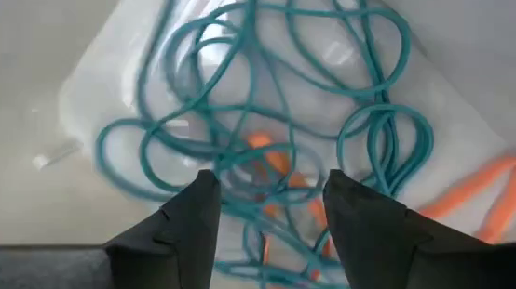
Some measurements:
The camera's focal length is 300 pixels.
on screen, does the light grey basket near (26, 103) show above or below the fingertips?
Above
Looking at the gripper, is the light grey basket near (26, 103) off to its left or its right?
Left!
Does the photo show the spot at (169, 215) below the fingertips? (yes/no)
Yes
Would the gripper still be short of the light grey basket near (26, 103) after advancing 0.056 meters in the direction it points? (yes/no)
No
